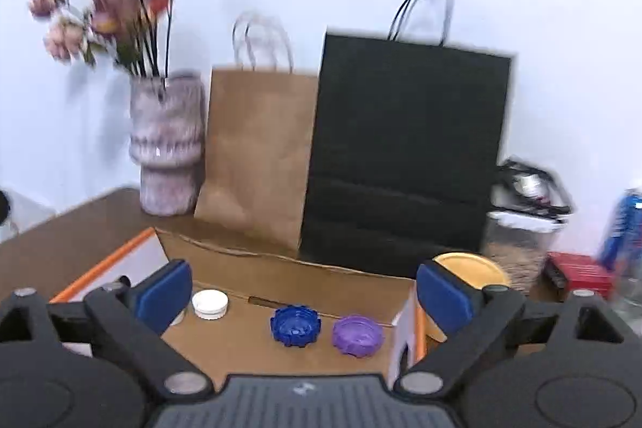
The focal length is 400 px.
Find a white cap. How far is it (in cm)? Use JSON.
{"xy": [209, 304], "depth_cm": 42.7}
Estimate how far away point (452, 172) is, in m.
0.484
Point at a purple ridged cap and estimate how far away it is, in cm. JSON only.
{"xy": [356, 334], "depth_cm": 39.4}
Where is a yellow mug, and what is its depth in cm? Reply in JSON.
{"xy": [467, 265], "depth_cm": 44.7}
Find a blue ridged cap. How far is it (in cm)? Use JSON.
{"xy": [296, 325], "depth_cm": 39.8}
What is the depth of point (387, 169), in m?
0.516
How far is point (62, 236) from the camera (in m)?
0.555
